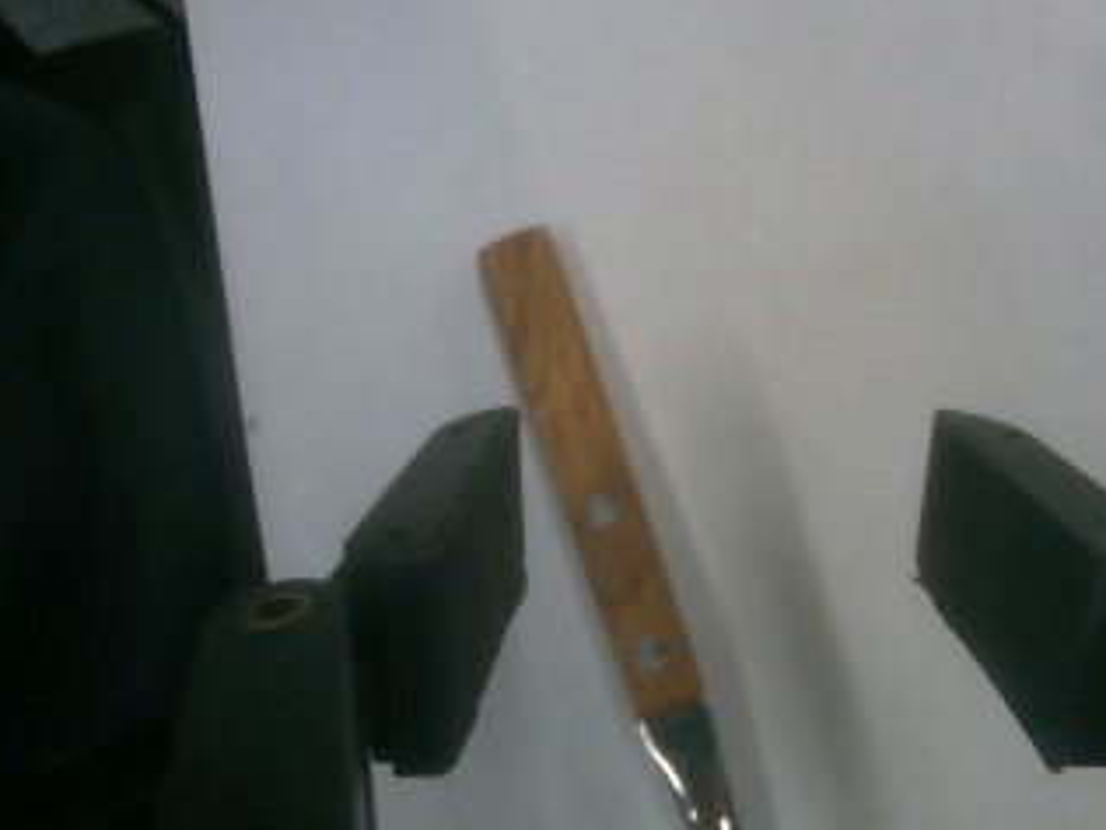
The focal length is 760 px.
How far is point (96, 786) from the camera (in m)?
0.163
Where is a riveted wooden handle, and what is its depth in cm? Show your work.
Position in the image: (533, 302)
Opposite edges: (509, 236), (674, 709)
Size in pixels = √((674 - 509)² + (709 - 236)²) = 501 px
Actual size ≈ 9.7 cm
Depth = focal length × actual size / size in pixels = 760 × 9.7 / 501 = 14.7 cm
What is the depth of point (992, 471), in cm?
8.7
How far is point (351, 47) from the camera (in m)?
0.179
